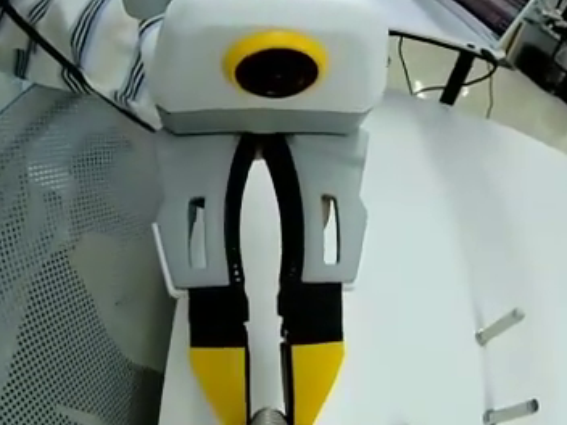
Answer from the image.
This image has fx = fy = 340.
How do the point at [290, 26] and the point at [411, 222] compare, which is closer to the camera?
the point at [290, 26]
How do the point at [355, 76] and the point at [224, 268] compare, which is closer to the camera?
the point at [355, 76]
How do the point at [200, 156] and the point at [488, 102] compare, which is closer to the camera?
the point at [200, 156]
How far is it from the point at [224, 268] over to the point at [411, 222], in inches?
11 inches
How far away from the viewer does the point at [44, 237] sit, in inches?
7 inches
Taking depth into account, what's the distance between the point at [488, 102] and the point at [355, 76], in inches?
117 inches
